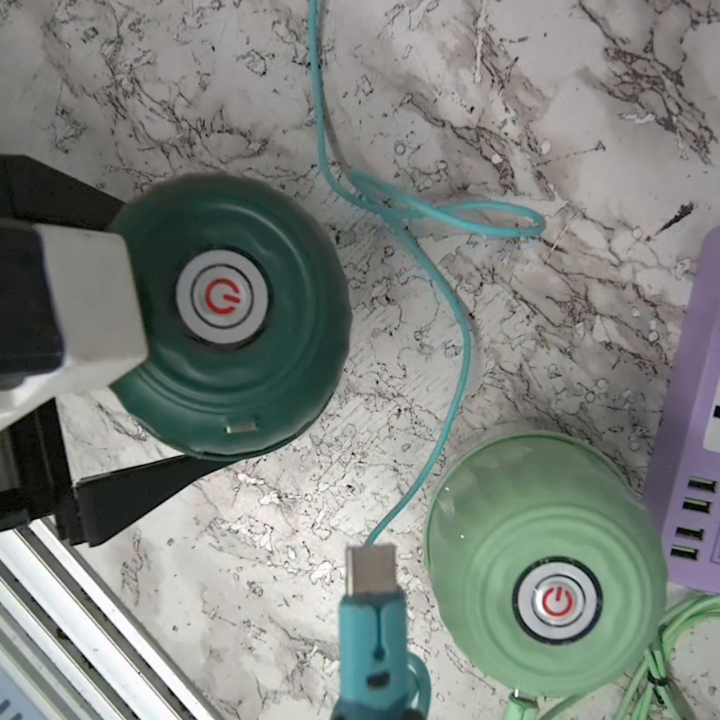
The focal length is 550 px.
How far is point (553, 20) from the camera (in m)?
0.26
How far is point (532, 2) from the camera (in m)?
0.26
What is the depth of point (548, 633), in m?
0.19
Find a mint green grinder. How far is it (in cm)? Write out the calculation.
Location: (541, 541)
Opposite edges: (435, 593), (655, 534)
Size in pixels = sqrt((655 - 435)**2 + (593 - 534)**2) = 228 px
Actual size ~ 7.6 cm
Distance from the camera = focal length * actual size / size in pixels = 550 * 7.6 / 228 = 18.3 cm
